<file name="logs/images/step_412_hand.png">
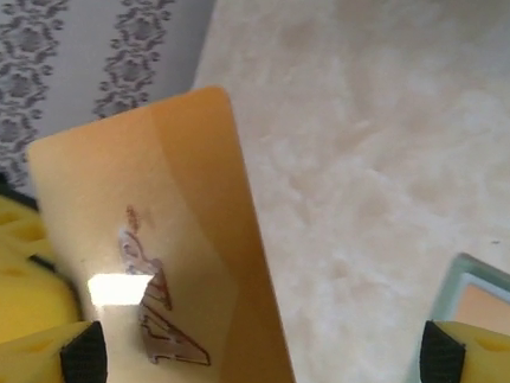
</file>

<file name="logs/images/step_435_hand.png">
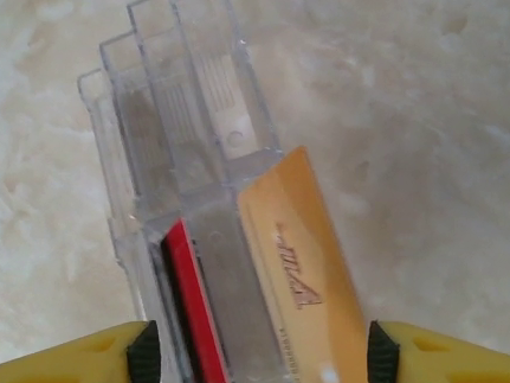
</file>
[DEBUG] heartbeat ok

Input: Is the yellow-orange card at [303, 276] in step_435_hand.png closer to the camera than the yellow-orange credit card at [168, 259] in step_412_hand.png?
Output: no
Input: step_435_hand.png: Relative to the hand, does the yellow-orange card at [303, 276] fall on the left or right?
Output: right
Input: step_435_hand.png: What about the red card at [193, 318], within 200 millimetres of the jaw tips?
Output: yes
